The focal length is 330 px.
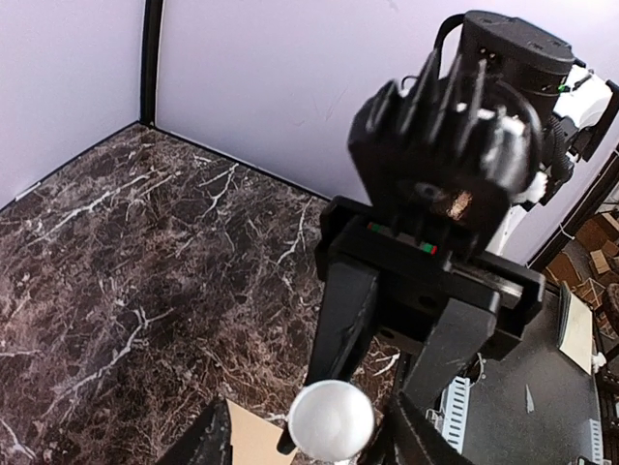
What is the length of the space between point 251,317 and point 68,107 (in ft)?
1.81

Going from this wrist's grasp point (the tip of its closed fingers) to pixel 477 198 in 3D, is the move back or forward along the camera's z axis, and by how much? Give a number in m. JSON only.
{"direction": "back", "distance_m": 0.029}

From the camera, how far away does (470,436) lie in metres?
0.36

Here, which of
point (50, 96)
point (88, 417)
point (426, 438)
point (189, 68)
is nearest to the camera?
point (426, 438)

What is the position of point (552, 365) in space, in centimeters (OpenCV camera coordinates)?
(48.8, 25.6, 48.1)

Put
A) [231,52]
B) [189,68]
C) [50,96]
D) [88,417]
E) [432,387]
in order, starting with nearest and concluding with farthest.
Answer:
[432,387] < [88,417] < [50,96] < [231,52] < [189,68]

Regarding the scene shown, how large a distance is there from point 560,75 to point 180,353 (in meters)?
0.43

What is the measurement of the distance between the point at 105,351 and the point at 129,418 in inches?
3.61

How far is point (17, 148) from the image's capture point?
442mm

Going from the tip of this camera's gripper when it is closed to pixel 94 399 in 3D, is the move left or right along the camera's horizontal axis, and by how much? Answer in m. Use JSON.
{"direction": "left", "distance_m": 0.240}

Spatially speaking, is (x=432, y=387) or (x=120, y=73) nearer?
(x=432, y=387)

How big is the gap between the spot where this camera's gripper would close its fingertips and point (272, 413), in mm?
302

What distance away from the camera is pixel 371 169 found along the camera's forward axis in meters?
0.08

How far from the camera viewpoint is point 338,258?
12.7 cm

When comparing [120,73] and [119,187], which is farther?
[120,73]

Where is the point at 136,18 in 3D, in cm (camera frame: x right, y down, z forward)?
(-36.8, -47.9, 57.2)

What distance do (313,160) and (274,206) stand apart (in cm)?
16.0

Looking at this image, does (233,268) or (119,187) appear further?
(119,187)

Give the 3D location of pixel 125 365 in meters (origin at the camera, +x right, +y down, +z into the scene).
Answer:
(-0.211, 0.158, 0.339)

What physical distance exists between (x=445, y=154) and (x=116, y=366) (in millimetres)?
412

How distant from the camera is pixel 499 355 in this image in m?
0.12

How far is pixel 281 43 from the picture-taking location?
22.34 inches

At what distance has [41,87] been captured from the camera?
17.16 inches

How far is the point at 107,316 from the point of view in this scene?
1.233ft

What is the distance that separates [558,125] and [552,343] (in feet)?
1.81

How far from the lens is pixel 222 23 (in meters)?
0.58

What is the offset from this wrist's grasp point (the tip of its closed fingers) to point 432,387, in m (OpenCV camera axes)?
(0.041, -0.004, 0.003)
